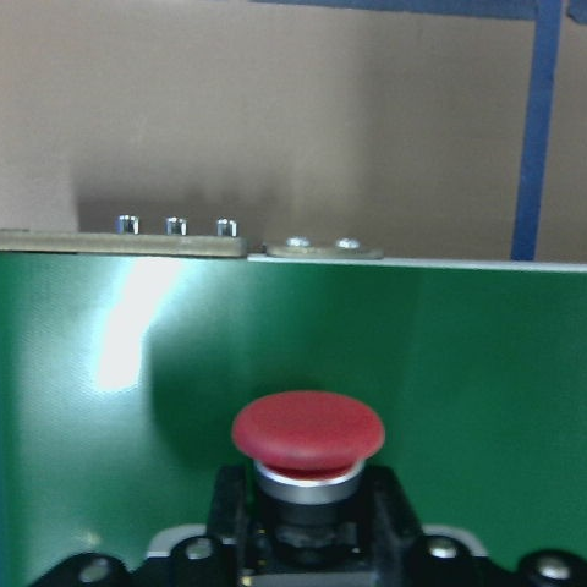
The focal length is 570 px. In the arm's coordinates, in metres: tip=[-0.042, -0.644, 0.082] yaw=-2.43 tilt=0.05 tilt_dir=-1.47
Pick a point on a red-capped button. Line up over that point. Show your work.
Red-capped button: at (308, 434)
Spot straight below the gripper: (313, 499)
Offset right in the image ~ -0.002 m
Offset up in the image ~ 0.024 m
Image right, in the arm's axes = (cos(yaw), sin(yaw)) = (cos(-2.43), sin(-2.43)) = (-0.757, -0.653)
Image up, in the arm's axes = (-sin(yaw), cos(yaw)) = (0.653, -0.757)
Move = offset right * image right + offset up * image up = -0.002 * (-0.757, -0.653) + 0.024 * (0.653, -0.757) = (0.017, -0.017) m
Goal = tip + move = (-0.042, -0.644) + (0.017, -0.017) = (-0.025, -0.661) m
Length of the move = sqrt(0.017**2 + (-0.017)**2) = 0.024 m
Already lined up (within 0.02 m)? 0.024 >= 0.02, so no
